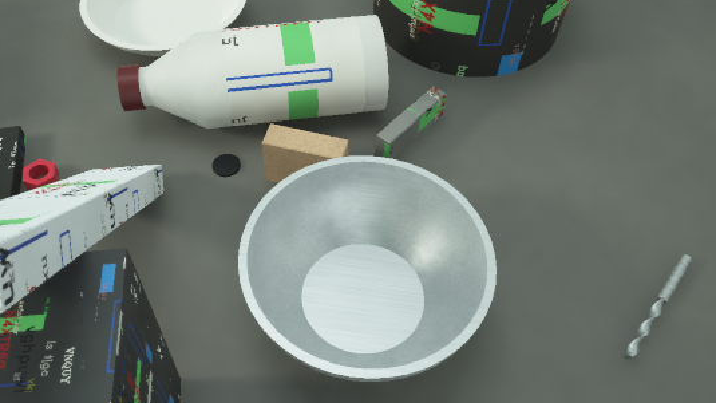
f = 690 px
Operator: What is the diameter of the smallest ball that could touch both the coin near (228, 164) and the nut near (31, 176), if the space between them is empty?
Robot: 9.9 cm
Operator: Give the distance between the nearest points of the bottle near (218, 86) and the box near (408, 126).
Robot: 1.1 cm
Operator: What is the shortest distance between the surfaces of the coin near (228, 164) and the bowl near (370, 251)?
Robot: 7.0 cm
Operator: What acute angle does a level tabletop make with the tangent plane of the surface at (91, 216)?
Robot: 90°
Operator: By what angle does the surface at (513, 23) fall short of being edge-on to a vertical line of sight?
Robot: 1°
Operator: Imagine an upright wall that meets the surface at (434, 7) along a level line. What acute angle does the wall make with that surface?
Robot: 1°
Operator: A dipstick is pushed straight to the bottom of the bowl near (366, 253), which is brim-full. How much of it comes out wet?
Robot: 4.4 cm
